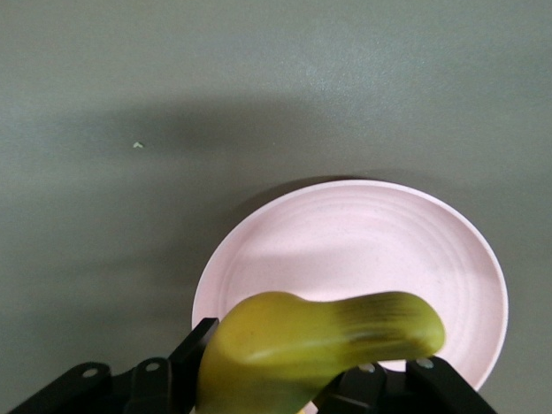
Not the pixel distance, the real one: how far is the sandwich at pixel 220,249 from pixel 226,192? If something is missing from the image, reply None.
None
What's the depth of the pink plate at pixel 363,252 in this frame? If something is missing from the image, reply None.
218 millimeters.
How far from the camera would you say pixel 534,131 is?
205 millimeters.
